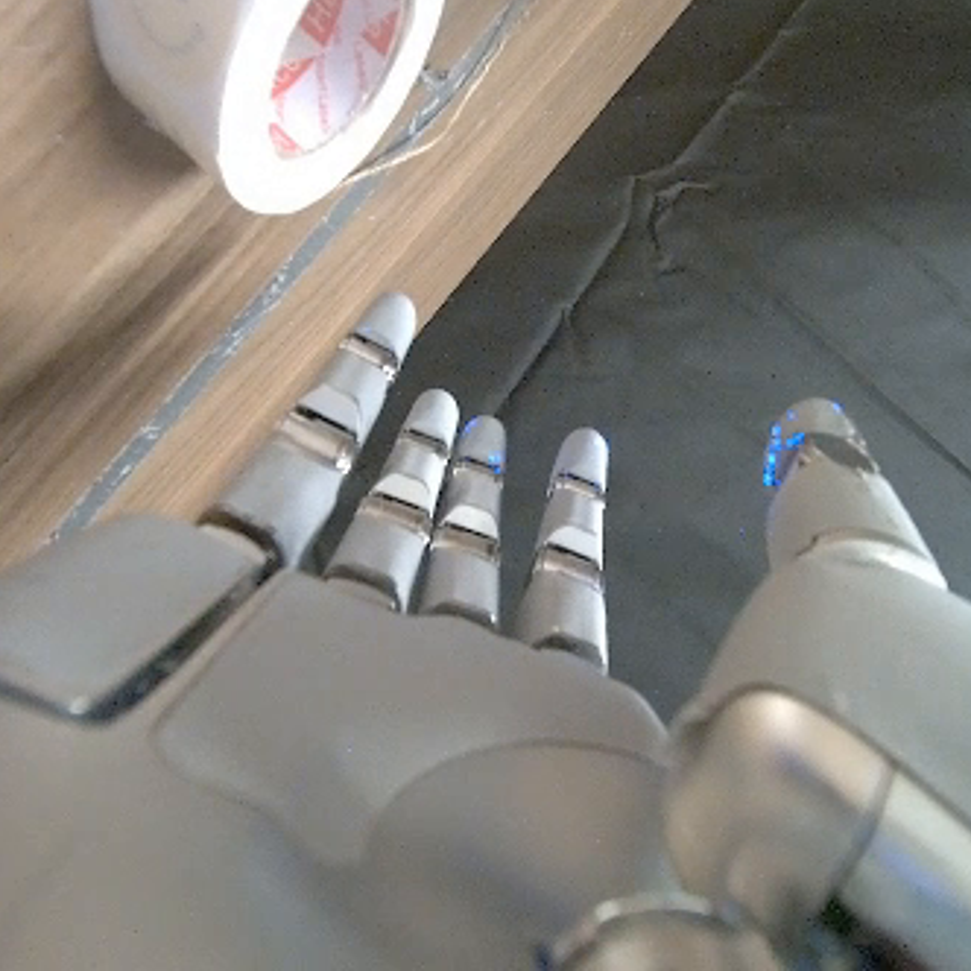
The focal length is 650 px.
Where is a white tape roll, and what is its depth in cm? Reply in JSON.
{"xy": [264, 16], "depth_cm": 10.5}
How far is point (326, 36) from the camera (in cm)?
15.0
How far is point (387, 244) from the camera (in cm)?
31.4
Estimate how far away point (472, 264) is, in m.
0.505
